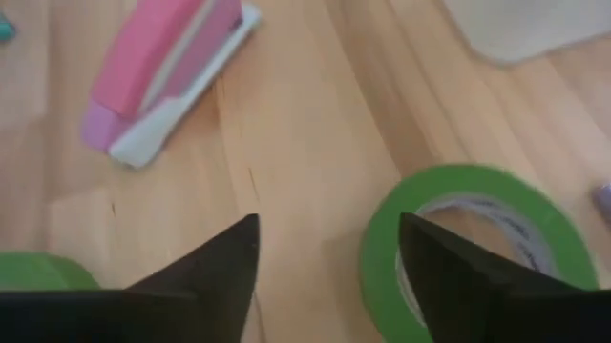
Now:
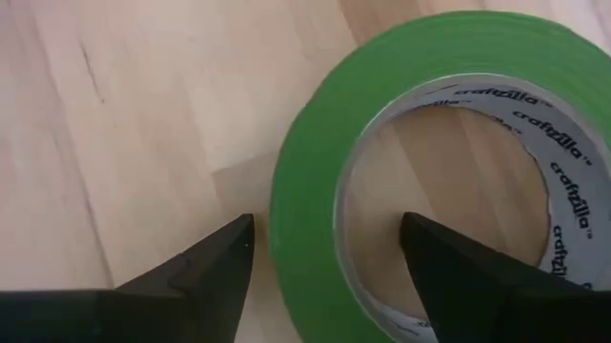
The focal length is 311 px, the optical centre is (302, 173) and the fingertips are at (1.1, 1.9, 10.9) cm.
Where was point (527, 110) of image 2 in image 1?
[496, 212]
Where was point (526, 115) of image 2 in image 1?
[497, 214]
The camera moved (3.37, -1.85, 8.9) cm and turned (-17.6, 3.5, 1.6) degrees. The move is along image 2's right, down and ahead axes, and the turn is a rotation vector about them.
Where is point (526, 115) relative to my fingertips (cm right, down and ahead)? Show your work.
Same point in image 1: (497, 214)
Lens distortion: small
With the camera's turn undone = (497, 214) rotated by (17.6, -3.5, -1.6) degrees = (473, 113)
Shift in x = 473 - 526 = -53 px
Pixels from centre = 473 - 302 = 171 px
Depth = (focal length * move right - pixels from centre * move ahead) / shift = (311 * 3.37 - 171 * 8.9) / (-53) = (1048.07 - 1521.9) / (-53) = -473.83 / (-53) = 8.9 cm
Right of the camera = (x - centre x) * depth / focal length = (526 - 302) * 8.9 / 311 = 6.4 cm
Down from the camera = (y - centre y) * depth / focal length = (115 - 173) * 8.9 / 311 = -1.7 cm
From the fingertips = (right, down, depth) - fingertips = (6.4, -1.7, 8.9) - (1.1, 1.9, 10.9) = (5.3, -3.6, -2.0) cm
Between the fingers? no
